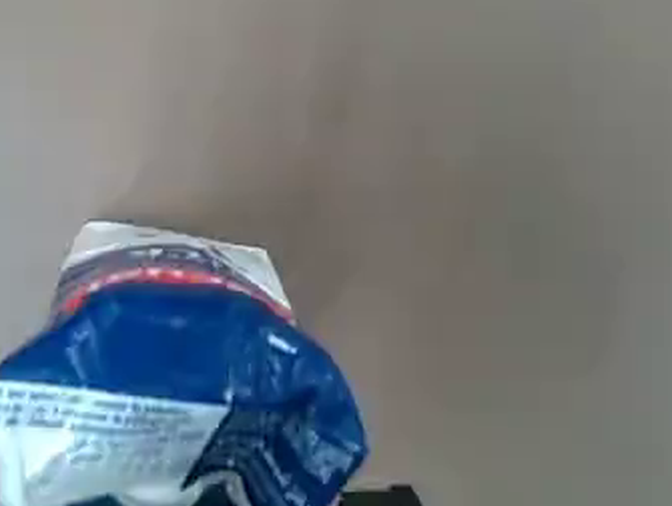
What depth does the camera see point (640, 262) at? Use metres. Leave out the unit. 0.355
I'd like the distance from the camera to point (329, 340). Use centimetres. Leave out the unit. 32.9
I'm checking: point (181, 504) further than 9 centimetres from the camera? yes
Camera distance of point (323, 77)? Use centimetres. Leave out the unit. 31.5
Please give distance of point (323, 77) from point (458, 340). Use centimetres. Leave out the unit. 12.5
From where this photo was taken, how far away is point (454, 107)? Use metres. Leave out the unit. 0.328
